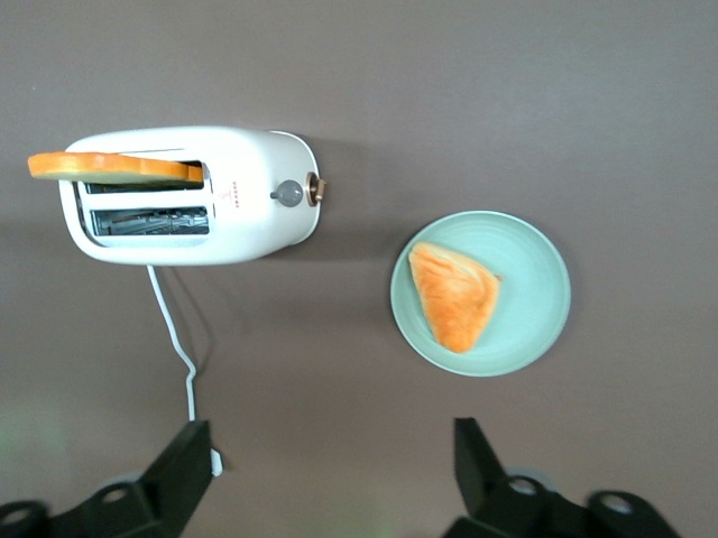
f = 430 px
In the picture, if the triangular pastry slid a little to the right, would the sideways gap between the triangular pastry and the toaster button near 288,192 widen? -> yes
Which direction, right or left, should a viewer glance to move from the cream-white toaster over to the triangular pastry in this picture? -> right
